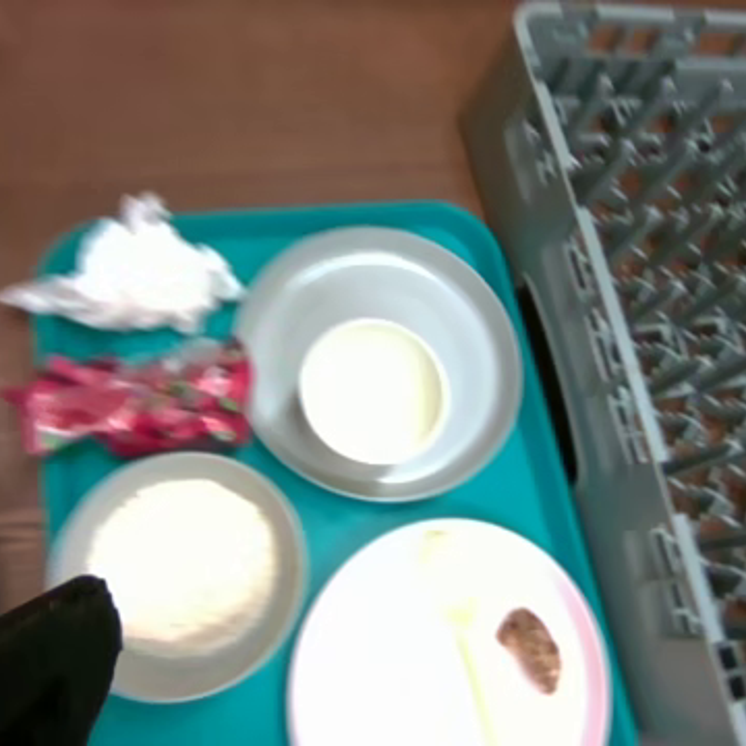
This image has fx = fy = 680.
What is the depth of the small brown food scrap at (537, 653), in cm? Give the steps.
Actual size ≈ 4.6 cm
Edge pixels: (508, 616), (558, 679)
Size in the image = sqrt((558 - 508)^2 + (679 - 616)^2) = 80 px
Depth = focal length * actual size / size in the image = 680 * 4.6 / 80 = 39.1 cm
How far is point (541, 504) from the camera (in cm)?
44.6
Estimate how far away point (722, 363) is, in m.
0.509
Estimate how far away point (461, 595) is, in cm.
40.8
